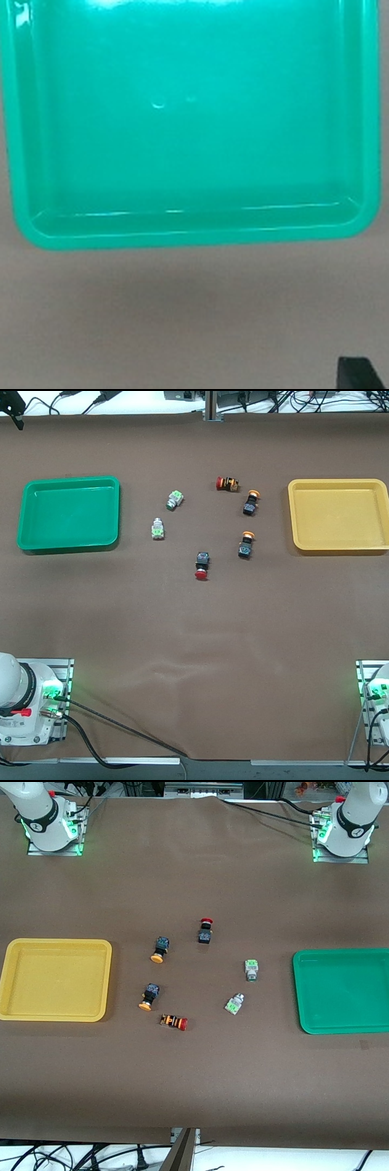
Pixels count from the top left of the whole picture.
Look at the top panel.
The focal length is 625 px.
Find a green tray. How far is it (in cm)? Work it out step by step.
Location: (190, 98)
Endpoints: (3, 105), (378, 86)
Size in the image = √((378 - 3)² + (105 - 86)²) = 375 px
Physical size ≈ 33.0 cm
Depth = focal length × physical size / size in the image = 625 × 33.0 / 375 = 55.0 cm
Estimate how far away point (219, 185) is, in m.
0.589
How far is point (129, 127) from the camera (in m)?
0.581
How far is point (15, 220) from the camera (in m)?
0.602
